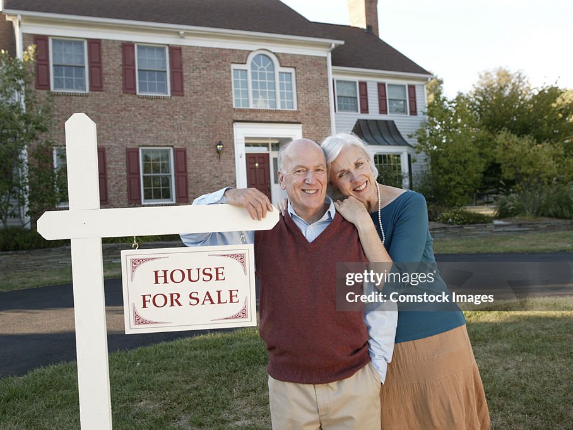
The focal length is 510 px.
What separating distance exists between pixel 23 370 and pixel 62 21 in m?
12.7

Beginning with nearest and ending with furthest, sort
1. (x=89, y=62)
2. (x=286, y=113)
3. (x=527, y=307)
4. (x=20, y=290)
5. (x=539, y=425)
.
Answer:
(x=539, y=425) < (x=527, y=307) < (x=20, y=290) < (x=89, y=62) < (x=286, y=113)

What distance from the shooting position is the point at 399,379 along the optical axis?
209 cm

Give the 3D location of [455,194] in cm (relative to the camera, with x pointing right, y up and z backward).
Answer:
(636, 76, -1917)

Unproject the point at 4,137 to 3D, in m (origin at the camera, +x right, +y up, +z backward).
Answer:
(-6.85, 1.89, -12.11)

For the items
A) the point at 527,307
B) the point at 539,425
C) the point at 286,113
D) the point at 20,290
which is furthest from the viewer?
the point at 286,113

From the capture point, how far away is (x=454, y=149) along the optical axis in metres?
19.2

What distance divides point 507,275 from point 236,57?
1425 cm

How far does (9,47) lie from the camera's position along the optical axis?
52.5ft

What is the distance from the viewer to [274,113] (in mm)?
16964

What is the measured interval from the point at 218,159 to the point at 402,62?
32.0 feet

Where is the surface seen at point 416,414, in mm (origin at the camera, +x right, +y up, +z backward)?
(537, -823, -2101)

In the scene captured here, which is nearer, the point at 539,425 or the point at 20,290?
the point at 539,425

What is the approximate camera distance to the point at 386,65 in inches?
807

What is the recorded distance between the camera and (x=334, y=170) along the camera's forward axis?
2090 millimetres

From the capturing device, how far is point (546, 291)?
664 cm

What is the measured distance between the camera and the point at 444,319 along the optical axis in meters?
2.13

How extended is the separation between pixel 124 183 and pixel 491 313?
11880 millimetres

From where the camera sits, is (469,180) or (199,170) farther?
(469,180)

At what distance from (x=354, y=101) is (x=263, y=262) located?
18.7 meters

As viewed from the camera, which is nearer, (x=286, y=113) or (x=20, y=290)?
(x=20, y=290)

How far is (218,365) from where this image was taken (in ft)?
13.9

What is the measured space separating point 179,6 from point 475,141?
41.4 ft
